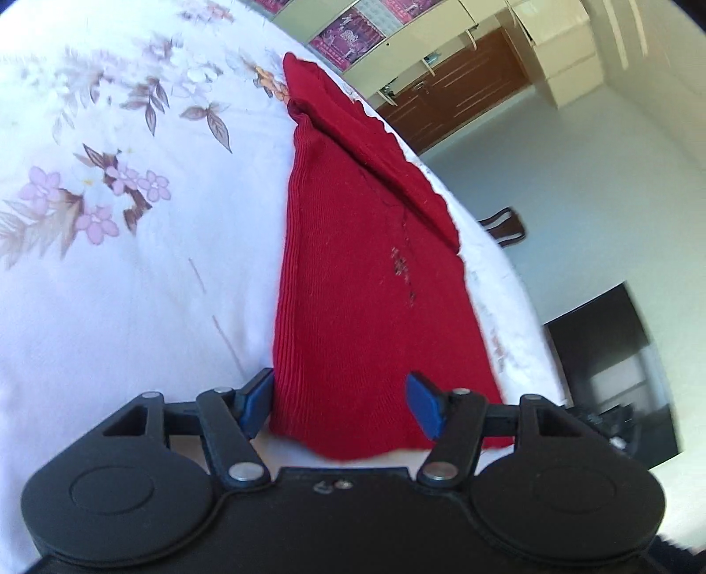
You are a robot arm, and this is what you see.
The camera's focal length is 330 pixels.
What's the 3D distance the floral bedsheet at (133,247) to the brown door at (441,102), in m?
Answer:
3.609 metres
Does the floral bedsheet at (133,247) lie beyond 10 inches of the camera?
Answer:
No
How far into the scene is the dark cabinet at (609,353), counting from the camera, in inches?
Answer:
61.9 inches
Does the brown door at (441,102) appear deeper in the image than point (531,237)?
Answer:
Yes
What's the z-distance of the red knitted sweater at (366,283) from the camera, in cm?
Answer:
22.7 centimetres
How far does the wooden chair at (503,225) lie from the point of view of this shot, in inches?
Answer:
100.8 inches
